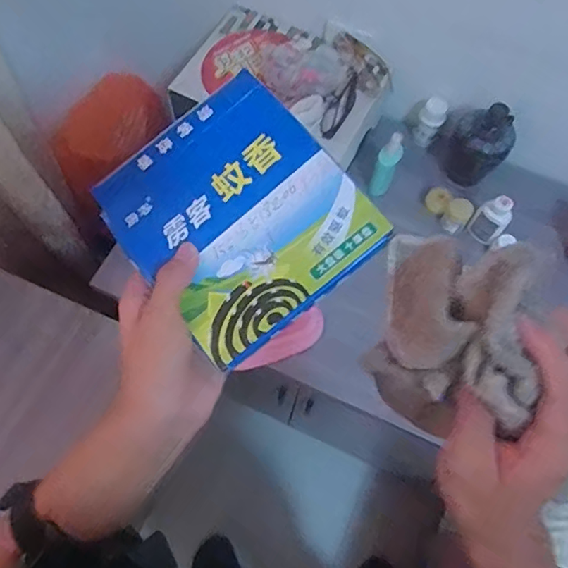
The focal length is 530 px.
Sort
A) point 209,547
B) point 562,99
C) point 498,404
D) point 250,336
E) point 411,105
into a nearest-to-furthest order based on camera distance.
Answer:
point 498,404
point 250,336
point 562,99
point 411,105
point 209,547

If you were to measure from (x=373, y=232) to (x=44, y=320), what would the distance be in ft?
2.284

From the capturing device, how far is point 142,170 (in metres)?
0.368

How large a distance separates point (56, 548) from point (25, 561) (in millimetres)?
18

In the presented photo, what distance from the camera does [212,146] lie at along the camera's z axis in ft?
1.178

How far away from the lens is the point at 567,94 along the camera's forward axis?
0.917 meters

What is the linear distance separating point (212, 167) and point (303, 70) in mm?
613

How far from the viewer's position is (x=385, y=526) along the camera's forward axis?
60.60 inches

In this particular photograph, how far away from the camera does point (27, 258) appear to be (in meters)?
1.051

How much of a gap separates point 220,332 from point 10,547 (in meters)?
0.187

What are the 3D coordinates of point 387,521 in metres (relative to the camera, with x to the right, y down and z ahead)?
(0.301, 0.693, 1.542)

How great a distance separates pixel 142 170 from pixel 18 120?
2.396ft

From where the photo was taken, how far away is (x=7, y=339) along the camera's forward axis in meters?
0.844

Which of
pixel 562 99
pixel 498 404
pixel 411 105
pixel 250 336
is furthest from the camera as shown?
pixel 411 105

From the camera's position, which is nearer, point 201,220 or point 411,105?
point 201,220

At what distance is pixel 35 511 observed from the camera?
329 millimetres

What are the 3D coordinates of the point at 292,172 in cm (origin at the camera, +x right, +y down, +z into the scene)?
(0.6, -7.3, 34.8)

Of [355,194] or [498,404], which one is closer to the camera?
[498,404]

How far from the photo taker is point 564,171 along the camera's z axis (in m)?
0.979

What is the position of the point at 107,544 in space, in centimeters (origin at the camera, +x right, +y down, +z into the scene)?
(-11.4, 16.8, 34.1)

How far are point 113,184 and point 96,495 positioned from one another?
0.205 meters

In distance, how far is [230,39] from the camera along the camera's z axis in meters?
0.973
